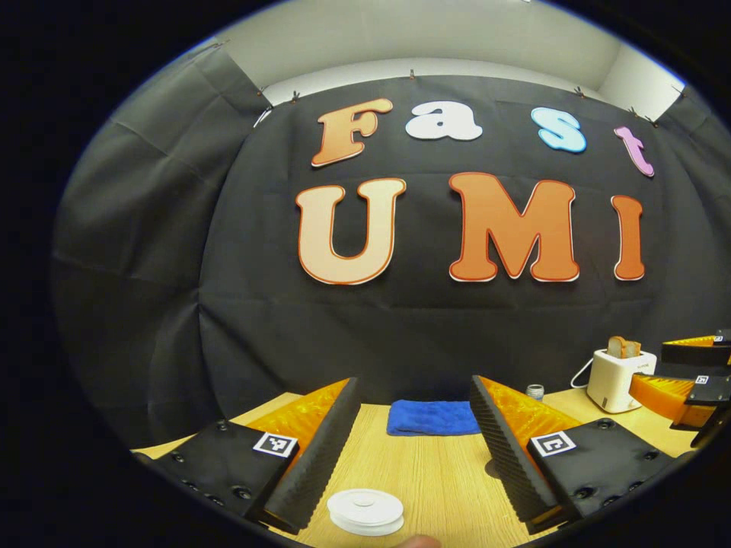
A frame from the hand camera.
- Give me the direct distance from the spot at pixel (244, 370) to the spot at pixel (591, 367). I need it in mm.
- around 1090 millimetres
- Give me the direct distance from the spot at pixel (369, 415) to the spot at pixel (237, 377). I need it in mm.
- around 453 millimetres
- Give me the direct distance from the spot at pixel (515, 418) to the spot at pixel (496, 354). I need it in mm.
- around 536 millimetres
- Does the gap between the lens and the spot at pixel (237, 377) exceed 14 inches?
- yes
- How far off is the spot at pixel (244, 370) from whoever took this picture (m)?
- around 0.669 metres
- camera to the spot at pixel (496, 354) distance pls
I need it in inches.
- around 20.4 inches
